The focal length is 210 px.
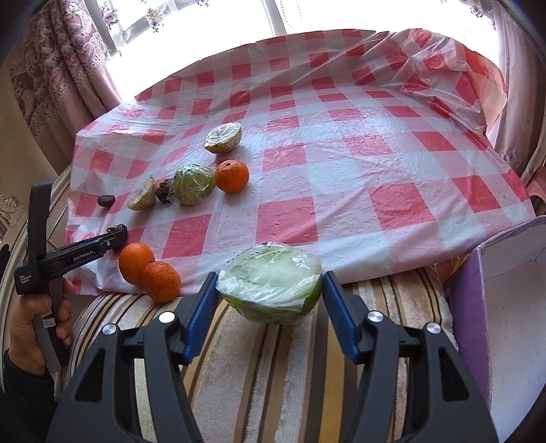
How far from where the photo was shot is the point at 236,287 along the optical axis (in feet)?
0.352

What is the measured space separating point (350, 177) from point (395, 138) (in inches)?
4.50

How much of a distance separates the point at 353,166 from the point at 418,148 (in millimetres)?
107

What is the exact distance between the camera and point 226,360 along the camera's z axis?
0.109 metres

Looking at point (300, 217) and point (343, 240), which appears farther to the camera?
point (300, 217)

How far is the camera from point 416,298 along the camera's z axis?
127 millimetres

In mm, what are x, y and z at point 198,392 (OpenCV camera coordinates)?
(-45, 102, 91)

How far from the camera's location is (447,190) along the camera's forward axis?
164mm

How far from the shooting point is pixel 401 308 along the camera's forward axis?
0.403ft

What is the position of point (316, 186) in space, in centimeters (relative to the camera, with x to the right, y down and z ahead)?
(4.7, -4.0, 21.6)

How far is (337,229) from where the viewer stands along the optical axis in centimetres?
17.6

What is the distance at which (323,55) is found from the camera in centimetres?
43.2

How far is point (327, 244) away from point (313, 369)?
100 millimetres

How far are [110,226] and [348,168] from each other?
39.1cm

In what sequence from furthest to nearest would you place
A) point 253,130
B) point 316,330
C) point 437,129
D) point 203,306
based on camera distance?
point 253,130, point 437,129, point 316,330, point 203,306

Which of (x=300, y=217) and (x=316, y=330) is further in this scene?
(x=300, y=217)

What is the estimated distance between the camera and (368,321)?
0.071 m
